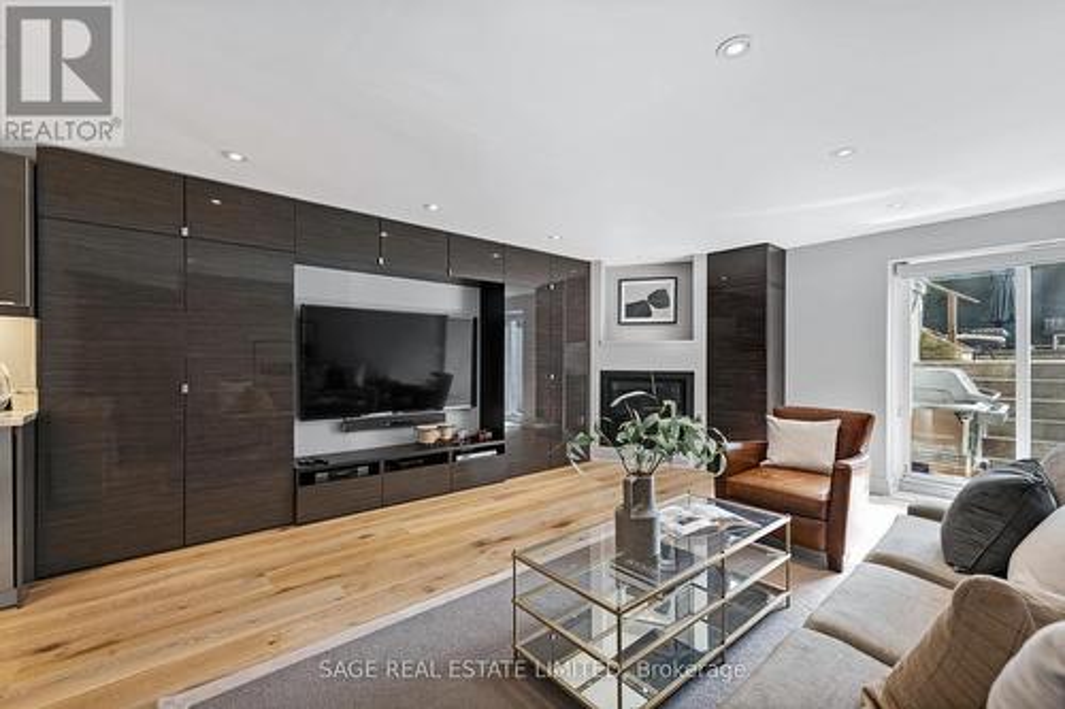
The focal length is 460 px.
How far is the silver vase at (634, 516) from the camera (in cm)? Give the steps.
Edges: (639, 474), (642, 569)
True size ≈ 41.4 cm
Size in the image = √((642 − 639)² + (569 − 474)²) = 95 px
Distance = focal length × true size ÷ size in the image = 460 × 41.4 ÷ 95 = 200.5 cm
